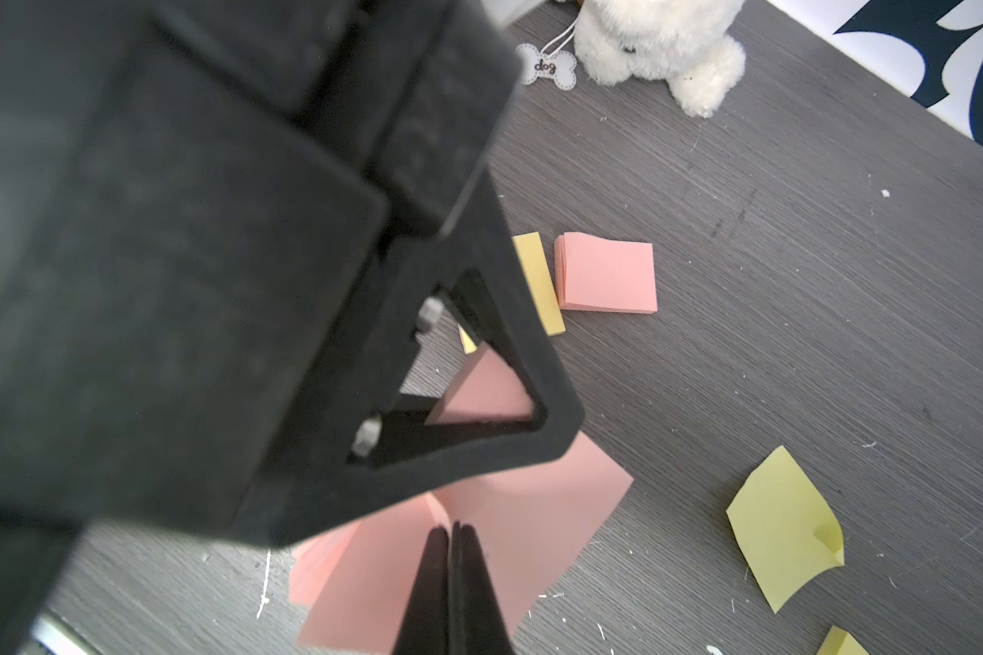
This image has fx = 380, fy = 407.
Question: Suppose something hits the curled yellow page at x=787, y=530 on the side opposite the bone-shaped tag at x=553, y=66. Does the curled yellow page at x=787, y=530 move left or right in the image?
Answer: Left.

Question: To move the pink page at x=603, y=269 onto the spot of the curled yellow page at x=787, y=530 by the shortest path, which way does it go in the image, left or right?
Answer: Right.

